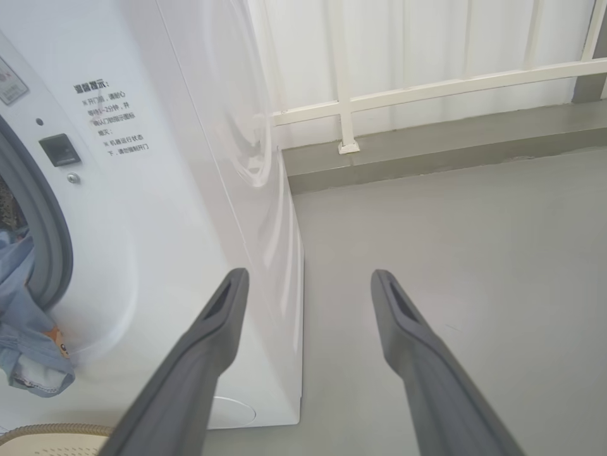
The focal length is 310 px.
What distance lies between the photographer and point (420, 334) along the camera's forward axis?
72 mm

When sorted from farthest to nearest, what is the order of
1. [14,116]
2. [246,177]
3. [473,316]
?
1. [473,316]
2. [246,177]
3. [14,116]

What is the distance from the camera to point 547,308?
0.537 metres

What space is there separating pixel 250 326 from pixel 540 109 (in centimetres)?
121.9

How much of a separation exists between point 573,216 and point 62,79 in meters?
0.953

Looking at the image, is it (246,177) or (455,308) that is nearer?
(246,177)

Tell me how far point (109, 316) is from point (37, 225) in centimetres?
11.8

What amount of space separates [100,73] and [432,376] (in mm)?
215

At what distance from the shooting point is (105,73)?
169 mm

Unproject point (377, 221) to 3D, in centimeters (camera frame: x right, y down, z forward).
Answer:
(19.9, -1.8, 84.2)

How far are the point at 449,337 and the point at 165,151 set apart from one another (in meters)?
0.530

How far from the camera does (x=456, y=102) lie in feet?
3.316

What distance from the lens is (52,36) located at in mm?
157

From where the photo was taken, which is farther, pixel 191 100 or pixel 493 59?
pixel 493 59

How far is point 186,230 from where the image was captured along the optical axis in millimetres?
233

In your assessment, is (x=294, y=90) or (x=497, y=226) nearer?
(x=497, y=226)

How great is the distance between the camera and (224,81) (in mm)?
304

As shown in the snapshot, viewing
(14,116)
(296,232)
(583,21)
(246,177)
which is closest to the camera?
(14,116)

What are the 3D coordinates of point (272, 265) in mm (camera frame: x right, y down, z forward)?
(-42, 50, 411)

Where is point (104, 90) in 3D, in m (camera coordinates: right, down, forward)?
(-0.118, -0.081, 0.175)

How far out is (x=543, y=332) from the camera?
50.2 centimetres

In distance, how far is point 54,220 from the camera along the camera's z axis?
247mm

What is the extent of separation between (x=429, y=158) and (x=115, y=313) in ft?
2.994
